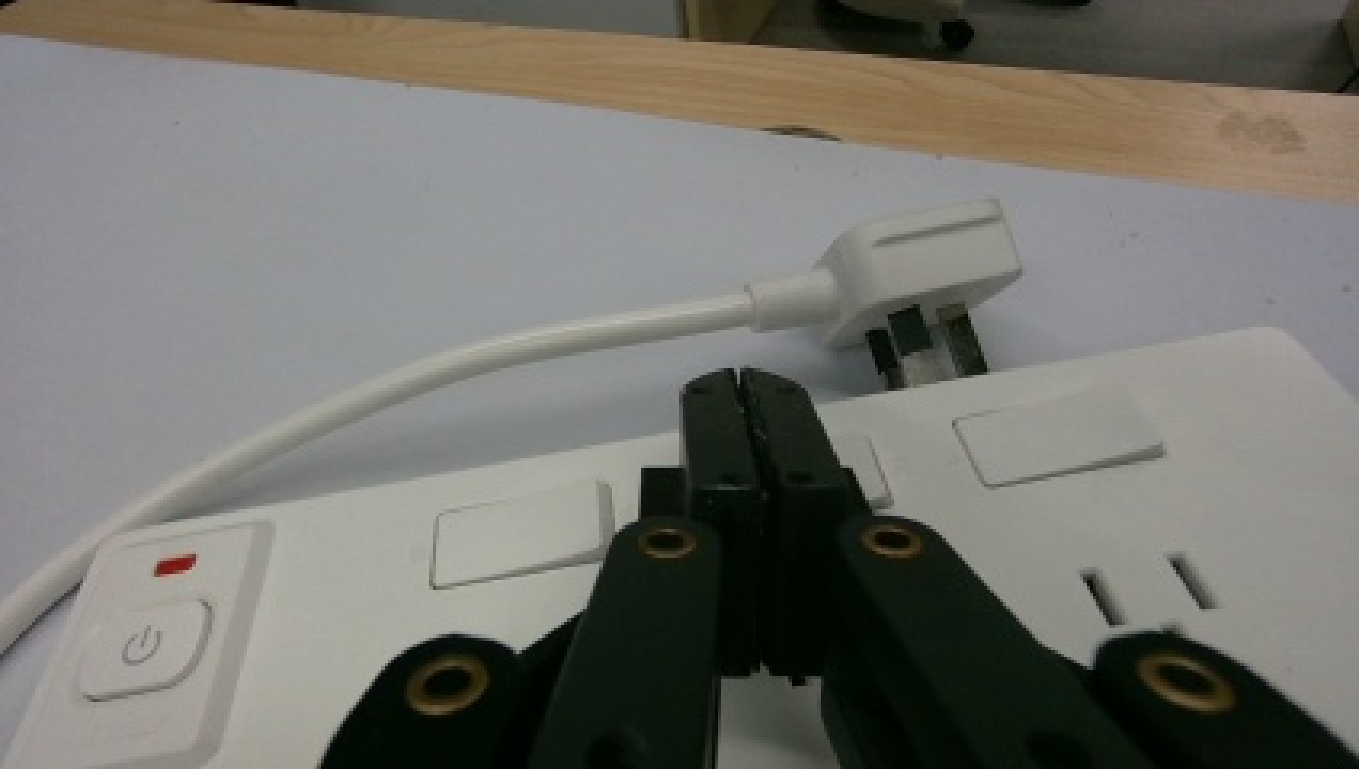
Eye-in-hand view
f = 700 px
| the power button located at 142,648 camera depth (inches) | 4.1 |
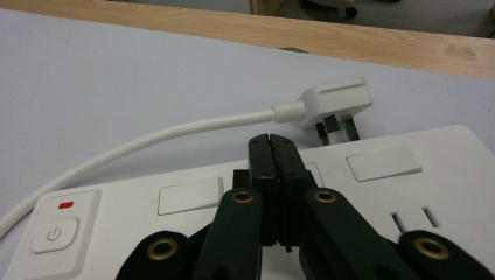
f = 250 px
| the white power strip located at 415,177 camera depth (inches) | 4.3 |
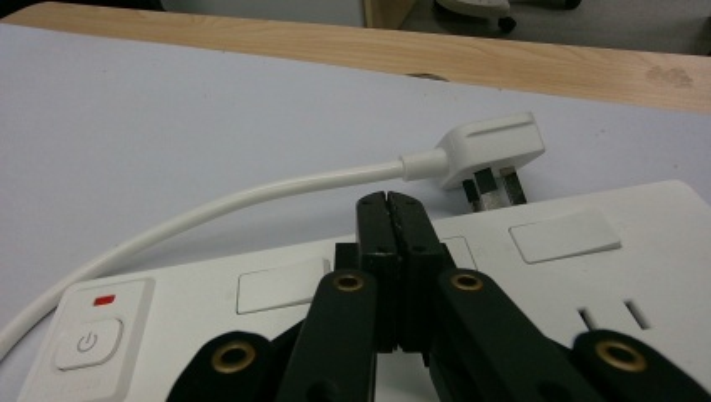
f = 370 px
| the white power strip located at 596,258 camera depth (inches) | 4.2 |
